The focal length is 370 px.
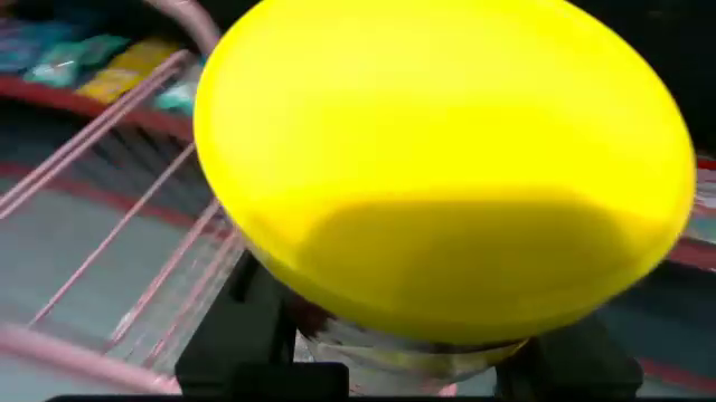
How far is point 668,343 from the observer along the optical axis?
0.97m

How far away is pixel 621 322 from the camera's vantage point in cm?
99.6

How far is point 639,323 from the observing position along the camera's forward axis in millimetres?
994

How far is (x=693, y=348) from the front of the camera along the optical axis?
963 millimetres

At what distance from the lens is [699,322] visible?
3.267ft

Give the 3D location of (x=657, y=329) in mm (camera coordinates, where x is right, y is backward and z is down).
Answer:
(797, -986, 325)

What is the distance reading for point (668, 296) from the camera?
1.03 m

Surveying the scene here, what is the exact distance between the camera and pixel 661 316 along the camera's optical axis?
100.2 cm

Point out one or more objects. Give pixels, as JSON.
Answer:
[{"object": "yellow lid", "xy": [448, 168]}]

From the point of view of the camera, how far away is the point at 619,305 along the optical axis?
1.00 meters
